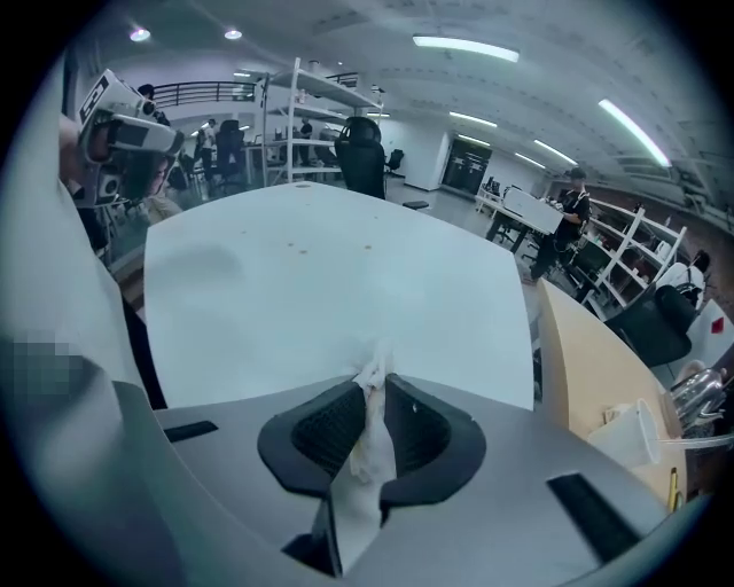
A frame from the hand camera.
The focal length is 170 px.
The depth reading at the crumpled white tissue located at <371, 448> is 10 cm.
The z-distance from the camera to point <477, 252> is 34 cm.
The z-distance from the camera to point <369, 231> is 32 cm.
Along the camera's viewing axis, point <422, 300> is 20 cm out.
